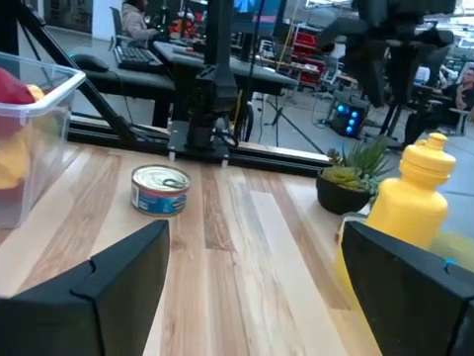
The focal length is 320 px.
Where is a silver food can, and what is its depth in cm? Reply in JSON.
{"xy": [161, 183], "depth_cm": 45.1}
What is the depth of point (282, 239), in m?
0.460
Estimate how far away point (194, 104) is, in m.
0.622
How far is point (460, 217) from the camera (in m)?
3.107
